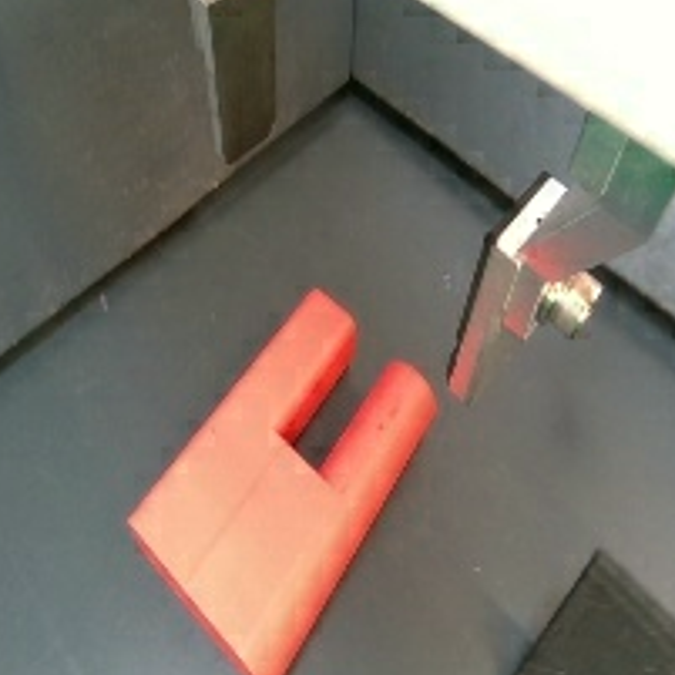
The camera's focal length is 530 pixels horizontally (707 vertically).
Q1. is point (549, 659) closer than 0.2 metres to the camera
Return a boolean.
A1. true

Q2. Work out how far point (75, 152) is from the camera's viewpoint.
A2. Its depth is about 0.226 metres.

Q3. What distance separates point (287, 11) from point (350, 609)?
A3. They're about 0.232 metres apart.

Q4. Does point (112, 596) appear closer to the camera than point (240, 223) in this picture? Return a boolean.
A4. true

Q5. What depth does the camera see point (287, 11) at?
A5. Point (287, 11) sits about 0.287 metres away.

